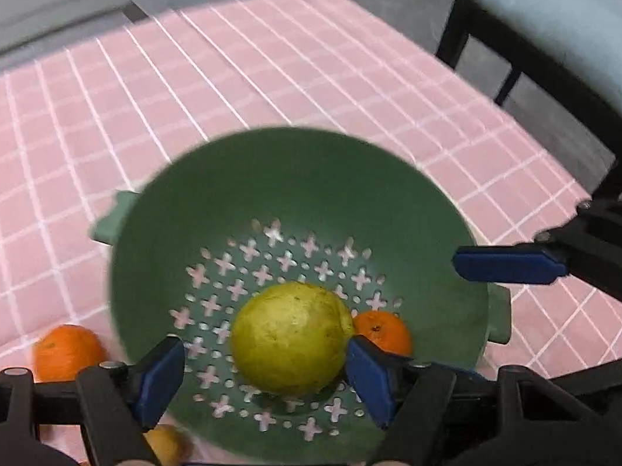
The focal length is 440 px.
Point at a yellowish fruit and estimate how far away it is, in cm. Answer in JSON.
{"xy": [164, 444], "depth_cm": 21.6}
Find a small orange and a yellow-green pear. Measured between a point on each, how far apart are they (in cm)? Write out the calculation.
Small orange: pixel (382, 330), depth ≈ 24.0 cm
Yellow-green pear: pixel (289, 339), depth ≈ 21.0 cm
Offset in the image plane ≈ 5.5 cm
Depth offset = 24.0 - 21.0 = 3.0 cm
Total distance = √(offset in the image plane² + depth offset²) = √(5.5² + 3.0²) = 6.3 cm
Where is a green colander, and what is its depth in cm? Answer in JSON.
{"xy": [297, 178], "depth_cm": 29.1}
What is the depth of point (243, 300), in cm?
28.4
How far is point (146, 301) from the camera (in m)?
0.23
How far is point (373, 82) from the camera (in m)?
0.43
